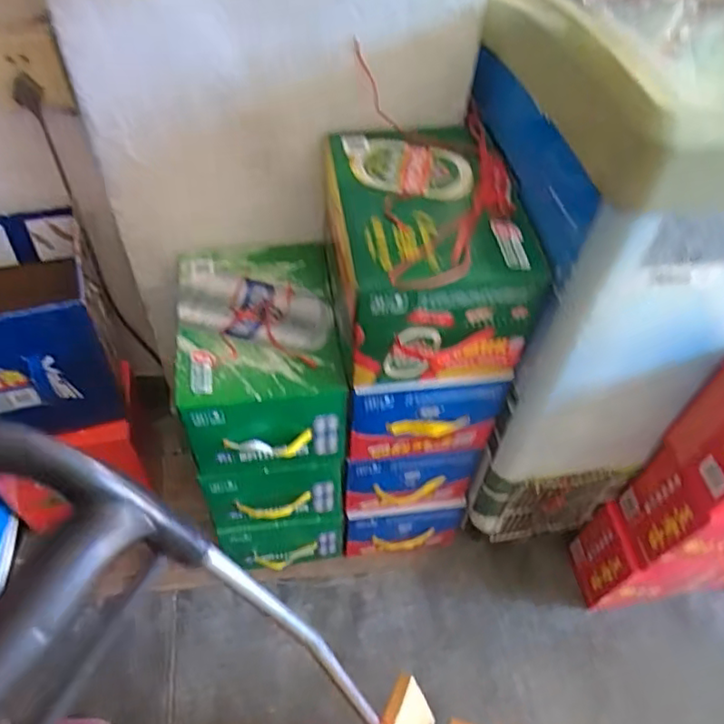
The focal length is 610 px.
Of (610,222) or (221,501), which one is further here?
(221,501)

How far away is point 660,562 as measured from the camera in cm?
93.1

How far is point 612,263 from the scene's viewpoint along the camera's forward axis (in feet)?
1.915

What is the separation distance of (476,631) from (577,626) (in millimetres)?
187

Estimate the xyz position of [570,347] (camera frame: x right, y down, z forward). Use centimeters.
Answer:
(23.1, -1.7, 67.6)

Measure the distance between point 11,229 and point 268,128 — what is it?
1.434 feet

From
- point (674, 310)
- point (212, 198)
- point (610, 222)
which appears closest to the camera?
point (610, 222)

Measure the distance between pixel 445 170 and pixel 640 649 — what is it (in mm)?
915

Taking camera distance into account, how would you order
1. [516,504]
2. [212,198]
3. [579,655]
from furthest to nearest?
[579,655] → [516,504] → [212,198]

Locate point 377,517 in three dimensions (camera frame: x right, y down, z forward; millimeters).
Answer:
(27, 262, 1023)

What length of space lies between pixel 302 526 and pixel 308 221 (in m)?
0.502

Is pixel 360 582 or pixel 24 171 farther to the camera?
pixel 360 582

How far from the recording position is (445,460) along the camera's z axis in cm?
91.5

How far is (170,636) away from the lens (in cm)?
104.9

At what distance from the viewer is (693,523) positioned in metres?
0.825

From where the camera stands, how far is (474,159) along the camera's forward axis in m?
0.725

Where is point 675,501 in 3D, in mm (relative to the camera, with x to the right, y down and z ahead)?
(445, 198, 865)

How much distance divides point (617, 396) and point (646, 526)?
29.6cm

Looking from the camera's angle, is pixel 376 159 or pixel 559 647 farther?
pixel 559 647

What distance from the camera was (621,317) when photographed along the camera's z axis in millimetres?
636

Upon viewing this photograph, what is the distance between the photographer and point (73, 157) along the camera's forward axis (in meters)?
0.815

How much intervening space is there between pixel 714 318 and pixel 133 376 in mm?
1002

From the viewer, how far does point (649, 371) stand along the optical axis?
28.80 inches
